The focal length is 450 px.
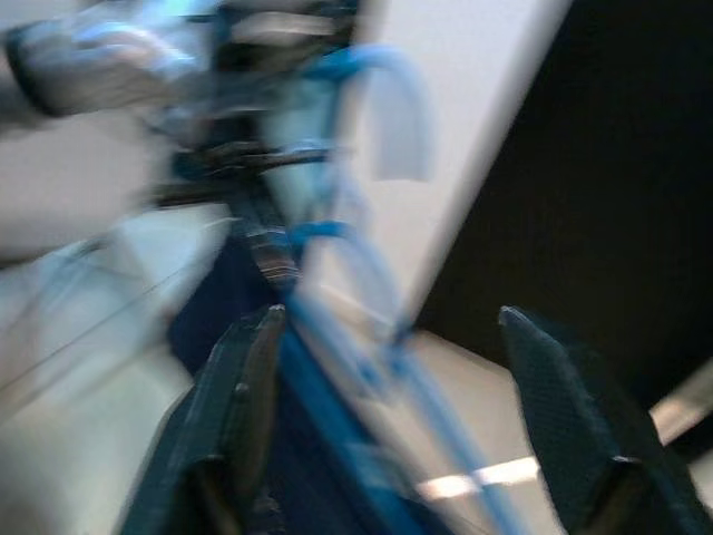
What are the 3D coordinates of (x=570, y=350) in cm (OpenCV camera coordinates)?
(4.1, 1.7, 8.5)

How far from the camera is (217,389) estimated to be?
0.250 ft

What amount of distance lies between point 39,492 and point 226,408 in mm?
1051

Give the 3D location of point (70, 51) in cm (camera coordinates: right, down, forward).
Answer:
(-18.3, -13.3, 29.1)

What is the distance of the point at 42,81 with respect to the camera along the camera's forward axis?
0.303 m

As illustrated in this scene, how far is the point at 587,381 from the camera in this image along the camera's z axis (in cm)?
7.7

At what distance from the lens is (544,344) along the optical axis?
90 mm

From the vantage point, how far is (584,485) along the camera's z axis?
0.073 metres

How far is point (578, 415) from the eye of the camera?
0.075 metres

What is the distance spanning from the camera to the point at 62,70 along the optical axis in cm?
29.6

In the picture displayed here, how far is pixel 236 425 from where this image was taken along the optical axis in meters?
0.072

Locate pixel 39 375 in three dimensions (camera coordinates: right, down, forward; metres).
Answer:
(-0.614, 0.227, 0.874)

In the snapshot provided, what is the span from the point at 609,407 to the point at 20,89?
1.256 feet

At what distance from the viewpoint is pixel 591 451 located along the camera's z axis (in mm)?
71
